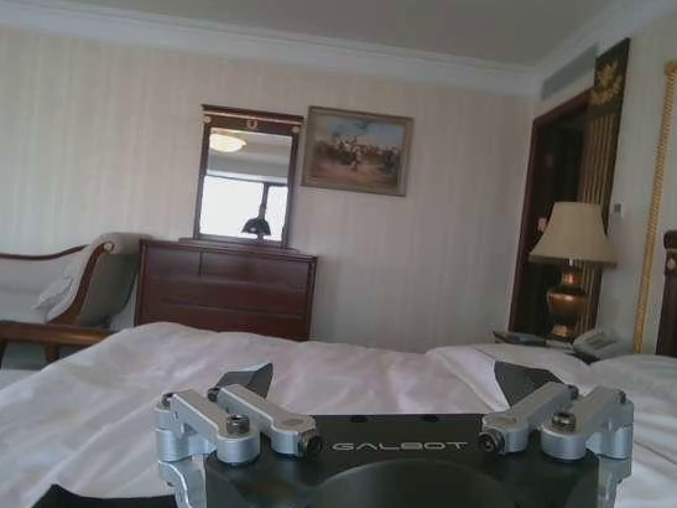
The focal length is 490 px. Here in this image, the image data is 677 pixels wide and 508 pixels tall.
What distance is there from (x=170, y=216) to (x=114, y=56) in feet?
3.85

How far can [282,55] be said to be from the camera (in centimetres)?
352.2

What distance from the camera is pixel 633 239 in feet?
7.44

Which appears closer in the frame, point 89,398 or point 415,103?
point 89,398

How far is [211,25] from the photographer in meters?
3.45

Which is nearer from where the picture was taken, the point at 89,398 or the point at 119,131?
the point at 89,398

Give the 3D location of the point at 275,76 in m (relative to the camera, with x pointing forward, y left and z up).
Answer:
(3.527, 0.450, 1.271)

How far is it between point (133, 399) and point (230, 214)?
2602mm

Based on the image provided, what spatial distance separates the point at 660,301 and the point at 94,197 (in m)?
3.48

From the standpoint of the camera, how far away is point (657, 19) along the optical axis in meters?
2.27

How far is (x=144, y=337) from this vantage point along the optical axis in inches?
59.38

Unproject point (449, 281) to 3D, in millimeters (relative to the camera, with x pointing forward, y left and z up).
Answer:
(3621, -832, -208)

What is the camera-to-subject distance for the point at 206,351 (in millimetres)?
1414

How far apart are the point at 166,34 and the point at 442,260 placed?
2.55 m

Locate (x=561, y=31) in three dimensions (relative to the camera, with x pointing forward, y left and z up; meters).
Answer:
(2.975, -1.382, 1.379)

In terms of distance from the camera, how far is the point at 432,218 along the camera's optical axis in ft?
11.83

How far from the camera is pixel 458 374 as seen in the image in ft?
4.82

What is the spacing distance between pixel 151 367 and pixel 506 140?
3123 millimetres

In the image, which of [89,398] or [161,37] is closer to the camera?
[89,398]

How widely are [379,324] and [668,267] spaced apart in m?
2.05

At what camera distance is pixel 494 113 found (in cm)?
359.4

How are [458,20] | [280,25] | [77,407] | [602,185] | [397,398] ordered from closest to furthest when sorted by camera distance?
[77,407]
[397,398]
[602,185]
[458,20]
[280,25]

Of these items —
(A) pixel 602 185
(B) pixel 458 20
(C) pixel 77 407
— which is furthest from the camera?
(B) pixel 458 20
